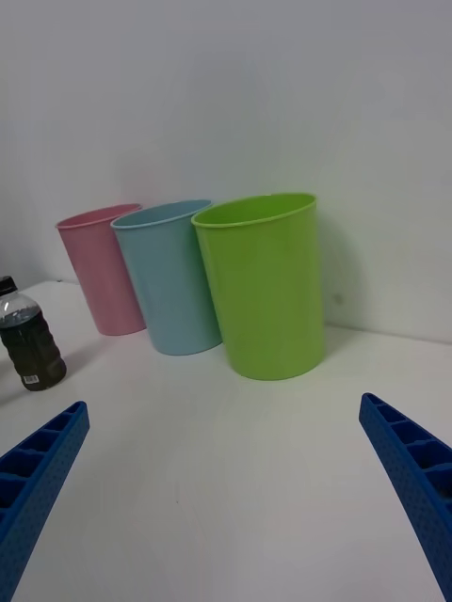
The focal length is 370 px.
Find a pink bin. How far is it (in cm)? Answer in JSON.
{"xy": [94, 254], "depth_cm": 64.2}
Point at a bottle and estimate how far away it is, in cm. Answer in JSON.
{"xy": [30, 343], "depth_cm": 55.3}
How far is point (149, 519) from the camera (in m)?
0.35
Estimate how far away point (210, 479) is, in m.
0.38
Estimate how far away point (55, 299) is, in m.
0.97
